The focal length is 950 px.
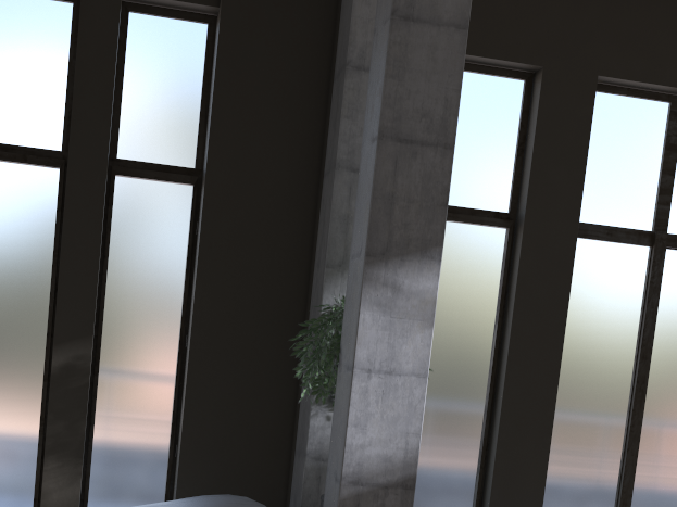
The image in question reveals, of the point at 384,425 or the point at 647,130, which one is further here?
the point at 647,130

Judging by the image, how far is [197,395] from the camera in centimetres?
743

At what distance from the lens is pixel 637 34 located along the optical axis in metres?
8.85

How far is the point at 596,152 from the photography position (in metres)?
8.92

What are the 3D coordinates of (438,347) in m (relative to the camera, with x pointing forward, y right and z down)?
(8.46, 0.88, 0.83)

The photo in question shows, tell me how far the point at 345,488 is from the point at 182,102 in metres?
3.56

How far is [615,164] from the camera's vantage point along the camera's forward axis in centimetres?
896

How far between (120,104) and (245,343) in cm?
212

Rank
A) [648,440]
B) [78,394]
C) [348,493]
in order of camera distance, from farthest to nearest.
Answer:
[648,440]
[78,394]
[348,493]

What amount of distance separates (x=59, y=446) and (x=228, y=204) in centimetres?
231

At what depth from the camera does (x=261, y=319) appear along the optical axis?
7595 mm

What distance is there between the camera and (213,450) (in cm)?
742

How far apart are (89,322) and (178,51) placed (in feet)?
7.52

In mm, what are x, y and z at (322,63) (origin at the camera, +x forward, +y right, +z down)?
(7857, -141, -1454)

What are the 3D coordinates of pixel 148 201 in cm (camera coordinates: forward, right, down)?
(777, -153, -42)

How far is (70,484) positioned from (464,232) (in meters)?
4.00

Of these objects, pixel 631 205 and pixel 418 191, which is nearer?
pixel 418 191

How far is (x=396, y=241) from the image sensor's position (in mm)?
6134

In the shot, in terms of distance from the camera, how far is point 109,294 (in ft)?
25.1

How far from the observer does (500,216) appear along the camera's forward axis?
8.64 metres

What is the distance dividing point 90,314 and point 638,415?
498 cm

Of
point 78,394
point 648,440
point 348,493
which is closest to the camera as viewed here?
point 348,493

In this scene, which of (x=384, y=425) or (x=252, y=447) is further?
(x=252, y=447)
